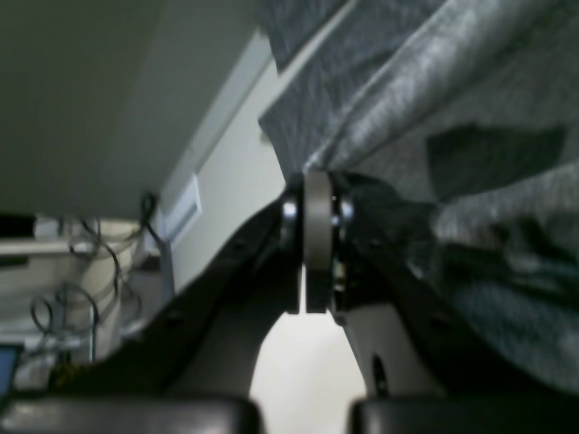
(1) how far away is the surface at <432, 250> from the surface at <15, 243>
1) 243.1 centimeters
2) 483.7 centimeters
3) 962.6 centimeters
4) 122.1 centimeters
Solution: 4)
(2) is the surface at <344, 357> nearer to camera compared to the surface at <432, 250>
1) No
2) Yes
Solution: 1)
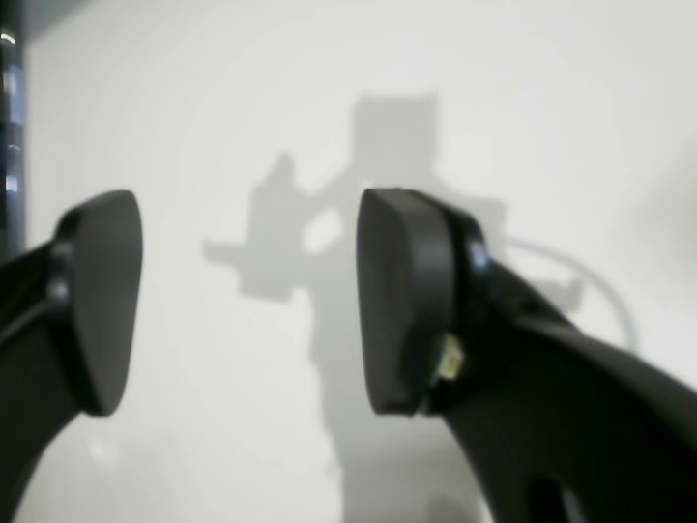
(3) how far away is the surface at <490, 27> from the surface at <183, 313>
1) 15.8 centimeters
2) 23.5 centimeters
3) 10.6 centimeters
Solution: 2)
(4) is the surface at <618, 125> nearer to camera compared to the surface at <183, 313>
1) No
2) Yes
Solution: 2)
